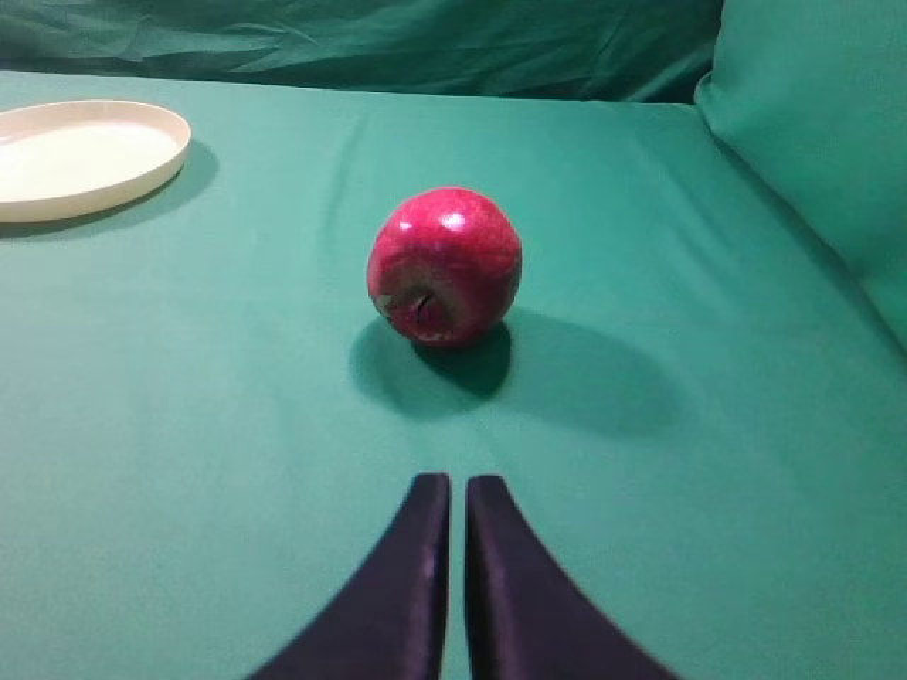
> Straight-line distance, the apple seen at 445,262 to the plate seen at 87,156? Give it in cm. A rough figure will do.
37 centimeters.
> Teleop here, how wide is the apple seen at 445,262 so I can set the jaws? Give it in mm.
77 millimeters.
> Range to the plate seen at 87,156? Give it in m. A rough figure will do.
0.54 meters.
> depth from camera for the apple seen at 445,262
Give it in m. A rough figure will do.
0.32 meters.
